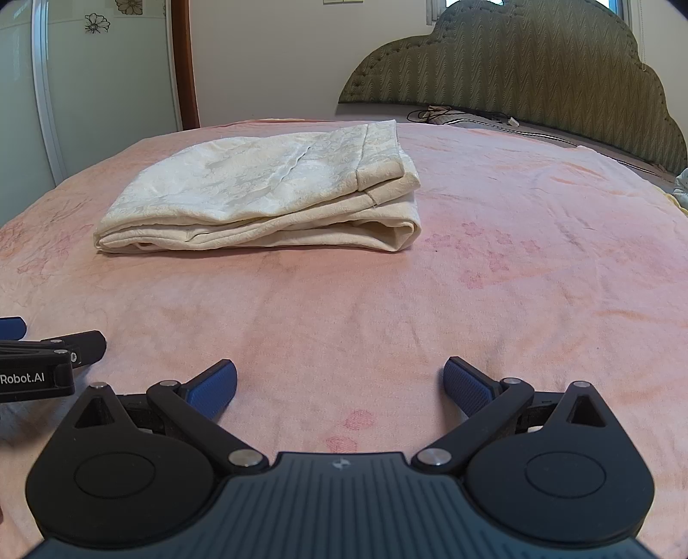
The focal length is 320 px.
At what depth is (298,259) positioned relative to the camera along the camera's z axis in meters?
0.223

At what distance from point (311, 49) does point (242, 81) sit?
368mm

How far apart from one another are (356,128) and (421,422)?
32.0 cm

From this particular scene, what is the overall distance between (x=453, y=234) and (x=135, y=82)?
4.628 feet

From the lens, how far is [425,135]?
541 mm

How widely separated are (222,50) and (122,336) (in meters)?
1.589

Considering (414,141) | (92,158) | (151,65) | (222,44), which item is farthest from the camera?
(222,44)

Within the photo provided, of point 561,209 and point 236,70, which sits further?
point 236,70

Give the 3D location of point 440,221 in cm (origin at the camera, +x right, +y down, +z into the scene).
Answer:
(8.6, -5.9, 26.8)

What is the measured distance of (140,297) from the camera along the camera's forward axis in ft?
0.614

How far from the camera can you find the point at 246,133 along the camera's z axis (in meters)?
0.549

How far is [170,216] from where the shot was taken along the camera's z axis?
0.699ft

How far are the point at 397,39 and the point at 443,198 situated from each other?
1.248m

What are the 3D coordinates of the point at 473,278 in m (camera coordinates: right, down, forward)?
(0.088, -0.007, 0.205)

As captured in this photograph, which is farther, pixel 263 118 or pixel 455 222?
pixel 263 118

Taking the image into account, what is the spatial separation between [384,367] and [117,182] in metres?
0.478

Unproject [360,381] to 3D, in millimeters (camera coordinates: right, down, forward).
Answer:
(8, 43, 146)

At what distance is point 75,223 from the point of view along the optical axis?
0.942ft

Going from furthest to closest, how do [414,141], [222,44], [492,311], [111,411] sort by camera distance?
[222,44], [414,141], [492,311], [111,411]

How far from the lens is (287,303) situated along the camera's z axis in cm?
18.7

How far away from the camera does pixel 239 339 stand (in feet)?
0.540

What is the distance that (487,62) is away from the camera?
1030mm
